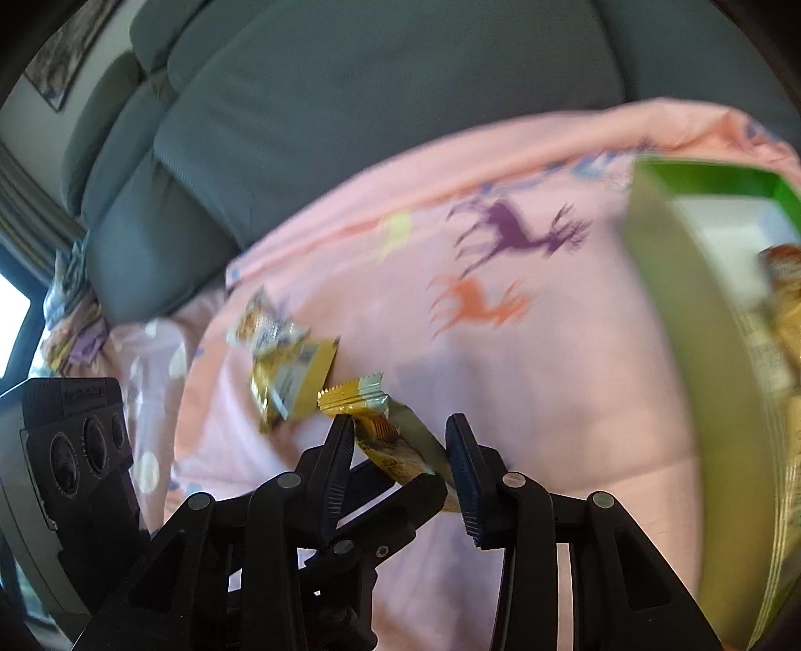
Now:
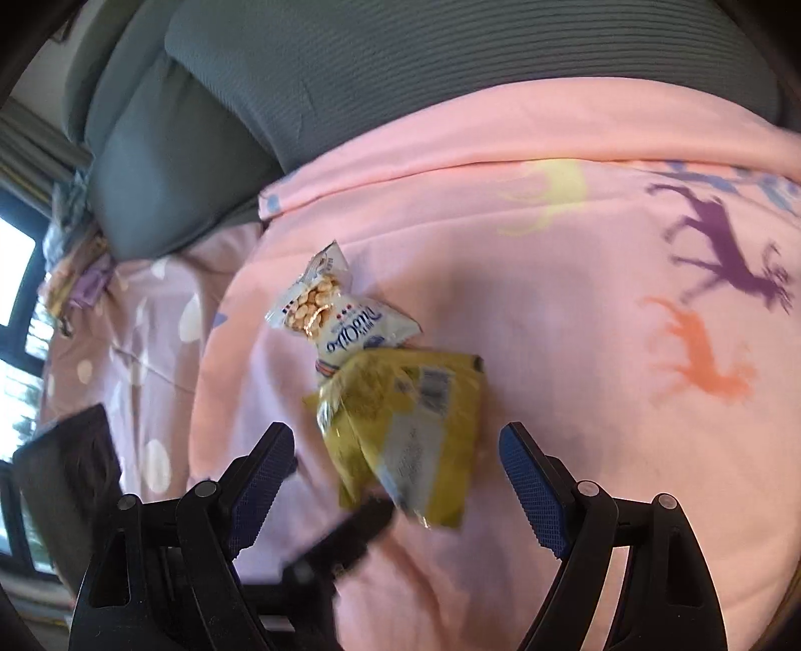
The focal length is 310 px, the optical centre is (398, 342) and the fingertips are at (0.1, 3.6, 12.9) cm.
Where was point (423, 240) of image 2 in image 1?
[318, 283]
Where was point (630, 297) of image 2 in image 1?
[425, 282]
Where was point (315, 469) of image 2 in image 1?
[250, 427]
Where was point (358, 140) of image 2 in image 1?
[285, 223]
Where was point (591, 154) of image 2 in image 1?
[419, 203]
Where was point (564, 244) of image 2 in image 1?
[393, 264]
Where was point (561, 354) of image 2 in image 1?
[380, 324]
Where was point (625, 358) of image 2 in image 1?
[414, 317]
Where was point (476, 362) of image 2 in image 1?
[336, 340]
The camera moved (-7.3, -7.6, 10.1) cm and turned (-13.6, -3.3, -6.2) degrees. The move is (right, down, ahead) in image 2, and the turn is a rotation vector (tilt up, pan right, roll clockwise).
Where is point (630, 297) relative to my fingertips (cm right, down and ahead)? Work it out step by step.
Same point in image 1: (425, 282)
Lens distortion: too large to triangulate
Depth ≈ 12.2 cm
Right of the camera ≈ 11.6 cm
Down from the camera ≈ -2.3 cm
Offset = (right, down, depth) − fingertips = (11.6, -2.3, 12.2) − (0.1, 3.6, 12.9) = (11.5, -5.9, -0.7) cm
Is that point where the fingertips would close? no
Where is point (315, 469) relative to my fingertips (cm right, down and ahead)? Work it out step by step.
Same point in image 1: (250, 427)
Lens distortion: noticeable, but triangulation still works here
Without the rotation = (250, 427) rotated by (13.6, 3.3, 6.2) degrees = (271, 336)
Disparity in y = 336 − 469 = -133 px
Pixels from centre = 336 − 342 = -6 px
Depth = (focal length × move down − pixels from centre × move ahead) / disparity = (310 × (-7.6) − (-6) × 10.1) / (-133) = (-2356 − (-60.6)) / (-133) = -2295.4 / (-133) = 17.3 cm
Right of the camera ≈ -5.0 cm
Down from the camera ≈ 7.8 cm
Offset = (right, down, depth) − fingertips = (-5.0, 7.8, 17.3) − (0.1, 3.6, 12.9) = (-5.1, 4.2, 4.4) cm
Is that point where the fingertips would close? no
